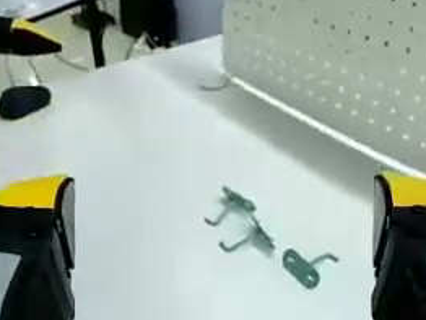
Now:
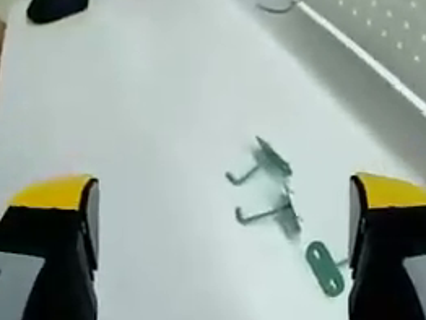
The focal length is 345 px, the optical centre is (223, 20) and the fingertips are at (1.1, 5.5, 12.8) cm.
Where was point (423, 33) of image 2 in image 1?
[356, 92]
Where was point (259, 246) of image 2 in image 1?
[243, 264]
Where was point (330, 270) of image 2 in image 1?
[306, 268]
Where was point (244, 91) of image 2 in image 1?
[203, 157]
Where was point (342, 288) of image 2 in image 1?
[322, 280]
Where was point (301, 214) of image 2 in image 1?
[271, 236]
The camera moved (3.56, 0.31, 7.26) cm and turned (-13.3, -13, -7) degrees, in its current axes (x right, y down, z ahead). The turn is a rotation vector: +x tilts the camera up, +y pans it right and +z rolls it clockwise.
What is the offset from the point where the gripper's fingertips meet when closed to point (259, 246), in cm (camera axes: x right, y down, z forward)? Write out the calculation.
Same point in image 1: (243, 264)
Lens distortion: too large to triangulate
Depth by eye ~ 20.6 cm
Right of the camera ~ 2.5 cm
Down from the camera ~ 16.1 cm
Offset = (right, down, depth) - fingertips = (2.5, 16.1, 20.6) - (1.1, 5.5, 12.8) = (1.4, 10.6, 7.8) cm
Between the fingers? no
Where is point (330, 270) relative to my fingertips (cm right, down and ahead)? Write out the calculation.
Same point in image 1: (306, 268)
Lens distortion: too large to triangulate
Depth by eye ~ 17.1 cm
Right of the camera ~ 6.9 cm
Down from the camera ~ 16.2 cm
Offset = (right, down, depth) - fingertips = (6.9, 16.2, 17.1) - (1.1, 5.5, 12.8) = (5.8, 10.7, 4.3) cm
Between the fingers? no
